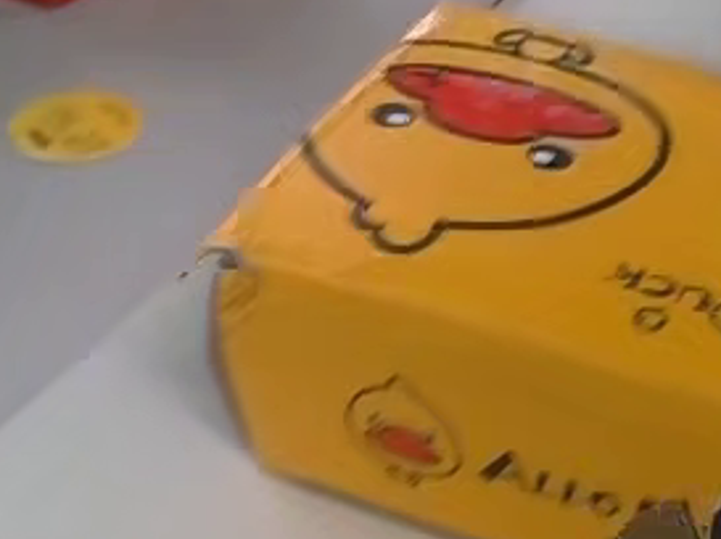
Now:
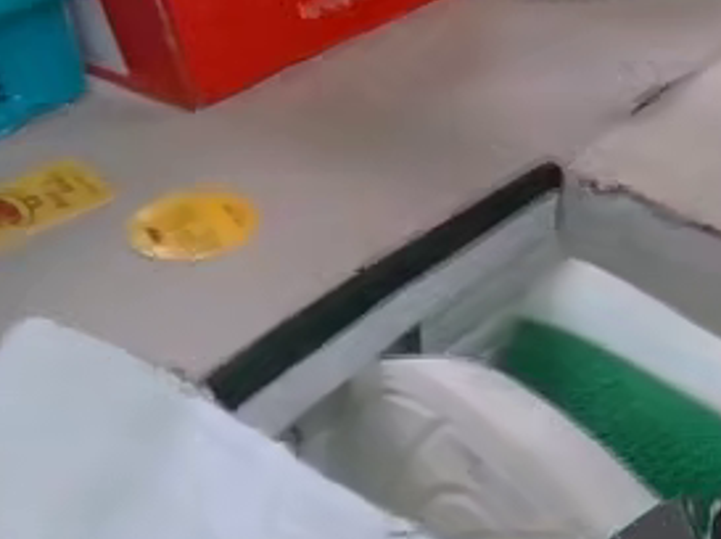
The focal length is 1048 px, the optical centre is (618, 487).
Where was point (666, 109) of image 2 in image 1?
[522, 2]
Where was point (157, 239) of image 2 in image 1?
[42, 141]
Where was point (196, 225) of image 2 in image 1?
[80, 127]
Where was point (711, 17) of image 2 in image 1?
out of view
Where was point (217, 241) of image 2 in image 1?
[106, 143]
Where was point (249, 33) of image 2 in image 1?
out of view
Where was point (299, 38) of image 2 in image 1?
out of view
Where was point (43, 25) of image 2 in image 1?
out of view
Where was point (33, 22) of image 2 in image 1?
out of view
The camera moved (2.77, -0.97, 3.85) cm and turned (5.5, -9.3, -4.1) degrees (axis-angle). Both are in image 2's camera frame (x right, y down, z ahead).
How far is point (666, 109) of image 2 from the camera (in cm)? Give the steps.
In image 1: (522, 2)
Lens distortion: small
With the camera's turn undone = (522, 2) rotated by (-5.5, 9.3, 4.1) degrees = (723, 120)
Disparity in x = 723 - 666 = 57 px
Pixels from centre = 723 - 618 = 105 px
Depth = (focal length · move right - pixels from centre · move ahead) / disparity = (1048 · 2.77 - 105 · 3.85) / 57 = (2902.96 - 404.25) / 57 = 2498.71 / 57 = 43.8 cm
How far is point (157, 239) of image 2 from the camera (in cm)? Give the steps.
In image 1: (42, 141)
Lens distortion: too large to triangulate
Depth ≈ 35.9 cm
